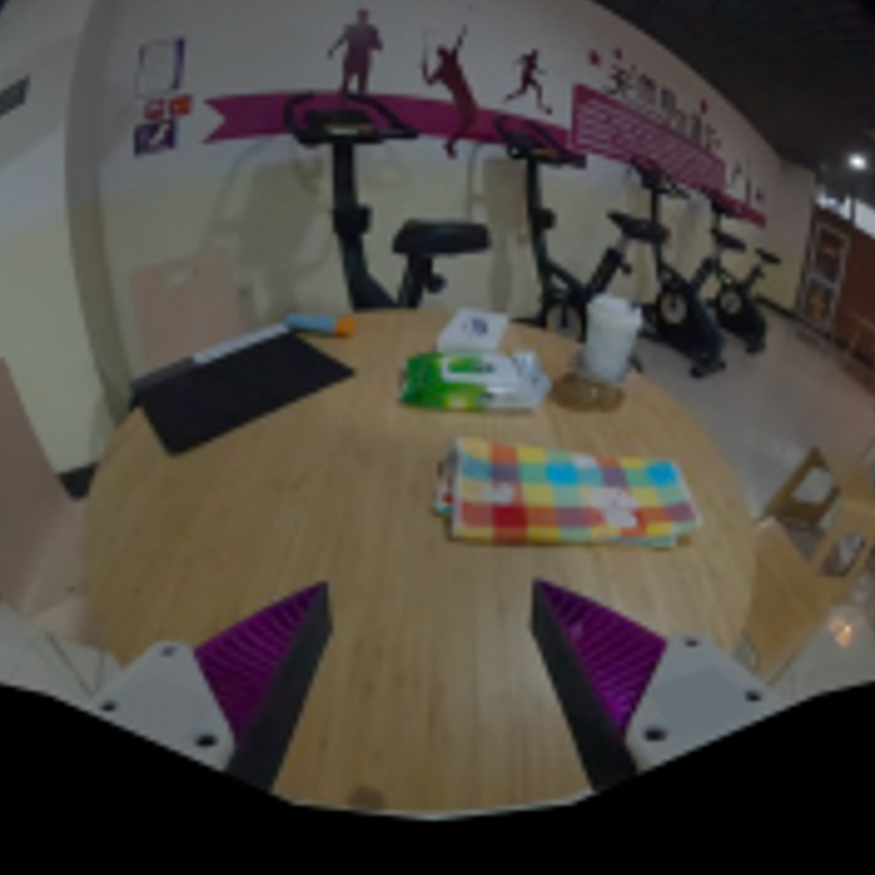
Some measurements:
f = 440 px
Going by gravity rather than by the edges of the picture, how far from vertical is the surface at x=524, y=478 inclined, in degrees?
88
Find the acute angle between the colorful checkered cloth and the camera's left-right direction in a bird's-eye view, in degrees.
3
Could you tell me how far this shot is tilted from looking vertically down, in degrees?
54
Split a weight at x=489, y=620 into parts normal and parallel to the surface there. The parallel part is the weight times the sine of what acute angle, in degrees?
0
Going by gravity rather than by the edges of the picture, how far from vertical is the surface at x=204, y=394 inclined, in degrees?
86
